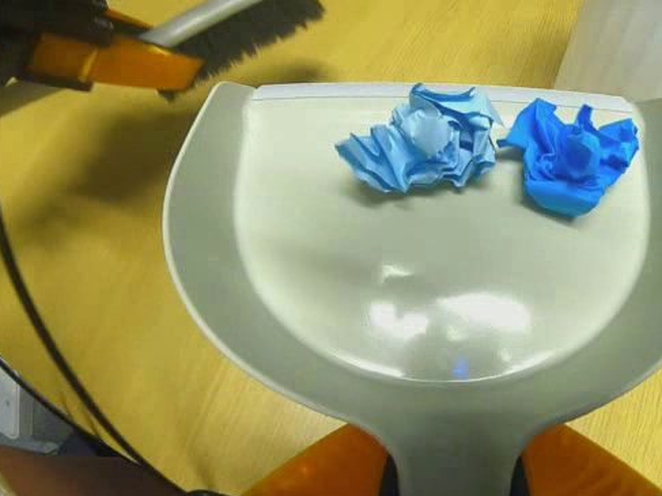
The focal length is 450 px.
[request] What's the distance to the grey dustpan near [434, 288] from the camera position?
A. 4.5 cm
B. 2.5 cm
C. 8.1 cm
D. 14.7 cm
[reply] D
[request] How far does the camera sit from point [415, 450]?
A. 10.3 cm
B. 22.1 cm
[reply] A
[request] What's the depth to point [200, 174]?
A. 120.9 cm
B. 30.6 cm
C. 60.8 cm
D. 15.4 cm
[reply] D
